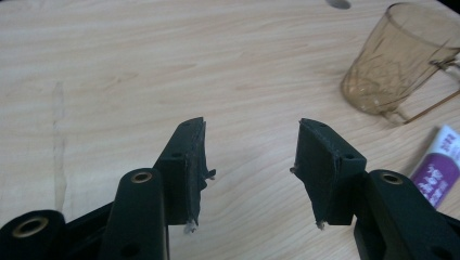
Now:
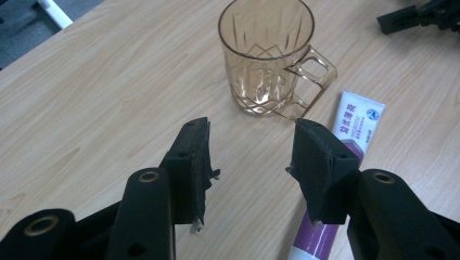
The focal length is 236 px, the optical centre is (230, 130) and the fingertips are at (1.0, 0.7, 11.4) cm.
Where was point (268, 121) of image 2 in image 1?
[368, 118]
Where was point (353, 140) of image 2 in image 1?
[452, 158]
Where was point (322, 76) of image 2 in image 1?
out of view
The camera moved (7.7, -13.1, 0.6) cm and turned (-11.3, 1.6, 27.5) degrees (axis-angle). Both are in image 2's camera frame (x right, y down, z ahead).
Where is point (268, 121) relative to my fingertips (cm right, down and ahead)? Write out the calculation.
Match in image 1: (368, 118)
Lens distortion: small
Corrected for the turn = (368, 118) rotated by (11.3, -1.6, -27.5) degrees = (334, 8)
Shift in y = 8 − 121 = -113 px
Pixels from centre = 8 − 130 = -122 px
Depth = (focal length × move down − pixels from centre × move ahead) ÷ shift = (236 × (-13.1) − (-122) × 0.6) ÷ (-113) = (-3091.6 − (-73.2)) ÷ (-113) = -3018.4 ÷ (-113) = 26.7 cm
Right of the camera = (x − centre x) × depth ÷ focal length = (268 − 230) × 26.7 ÷ 236 = 4.3 cm
Down from the camera = (y − centre y) × depth ÷ focal length = (121 − 130) × 26.7 ÷ 236 = -1.0 cm
From the fingertips = (right, down, depth) − fingertips = (4.3, -1.0, 26.7) − (1.0, 0.7, 11.4) = (3.3, -1.7, 15.3) cm
Would closing now pinch that exact spot? no
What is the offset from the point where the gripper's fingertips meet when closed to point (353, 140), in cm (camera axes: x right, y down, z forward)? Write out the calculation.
Match in image 1: (452, 158)
Lens distortion: small
Corrected for the turn = (452, 158) rotated by (11.3, -1.6, -27.5) degrees = (425, 7)
Shift in y = 7 − 140 = -133 px
Pixels from centre = 7 − 130 = -123 px
Depth = (focal length × move down − pixels from centre × move ahead) ÷ shift = (236 × (-13.1) − (-123) × 0.6) ÷ (-133) = (-3091.6 − (-73.8)) ÷ (-133) = -3017.8 ÷ (-133) = 22.7 cm
Right of the camera = (x − centre x) × depth ÷ focal length = (353 − 230) × 22.7 ÷ 236 = 11.8 cm
Down from the camera = (y − centre y) × depth ÷ focal length = (140 − 130) × 22.7 ÷ 236 = 1.0 cm
From the fingertips = (right, down, depth) − fingertips = (11.8, 1.0, 22.7) − (1.0, 0.7, 11.4) = (10.8, 0.3, 11.3) cm
Would closing now pinch that exact spot? no
